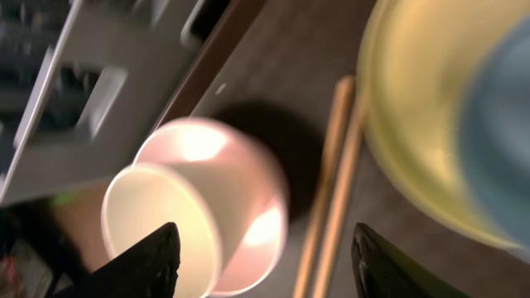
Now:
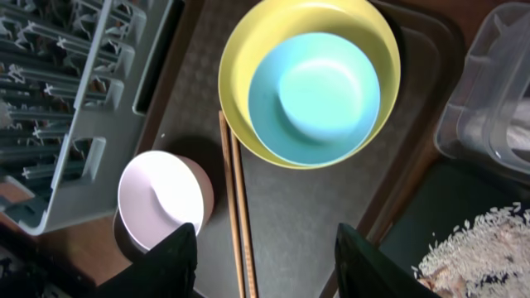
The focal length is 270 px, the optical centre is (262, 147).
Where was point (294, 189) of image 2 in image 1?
[437, 254]
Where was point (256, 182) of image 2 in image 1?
[367, 217]
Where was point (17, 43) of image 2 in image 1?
out of view
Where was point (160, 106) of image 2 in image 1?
[230, 36]
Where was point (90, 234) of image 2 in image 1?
[83, 194]
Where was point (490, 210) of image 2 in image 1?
out of view
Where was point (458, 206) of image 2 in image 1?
out of view
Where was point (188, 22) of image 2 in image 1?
out of view
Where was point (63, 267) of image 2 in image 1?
[43, 220]
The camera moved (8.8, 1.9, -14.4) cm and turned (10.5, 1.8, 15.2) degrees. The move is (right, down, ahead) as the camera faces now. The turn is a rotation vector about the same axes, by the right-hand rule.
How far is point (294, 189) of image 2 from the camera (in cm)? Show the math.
In image 1: (437, 254)
Lens distortion: small
With the camera's turn undone = (437, 254) rotated by (-10.5, -1.8, -15.2) degrees = (468, 259)
Disparity in x = 468 - 294 = 174 px
Pixels from centre = 468 - 262 = 206 px
Depth = (focal length * move right - pixels from centre * move ahead) / disparity = (270 * 8.8 - 206 * (-14.4)) / 174 = (2376 - (-2966.4)) / 174 = 5342.4 / 174 = 30.7 cm
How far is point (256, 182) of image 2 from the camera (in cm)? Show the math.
In image 1: (367, 217)
Lens distortion: small
With the camera's turn undone = (367, 217) rotated by (-10.5, -1.8, -15.2) degrees = (385, 240)
Disparity in x = 385 - 256 = 129 px
Pixels from centre = 385 - 262 = 123 px
Depth = (focal length * move right - pixels from centre * move ahead) / disparity = (270 * 8.8 - 123 * (-14.4)) / 129 = (2376 - (-1771.2)) / 129 = 4147.2 / 129 = 32.1 cm
